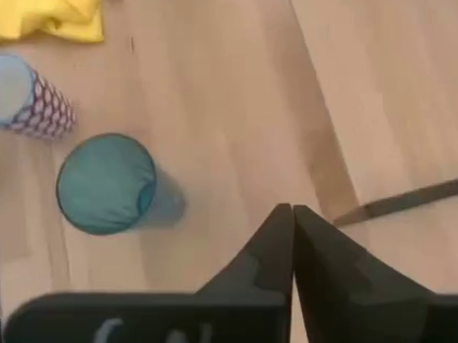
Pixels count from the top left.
Is the patterned mug at a distance of less than 20cm from the tips of the gripper fingers?
No
The teal cup — how far ahead of the fingertips along the approach axis? Round it. Tell me briefly.
Around 18cm forward.
Align with the teal cup: left or right? Tell me briefly.
Pretty sure it's left.
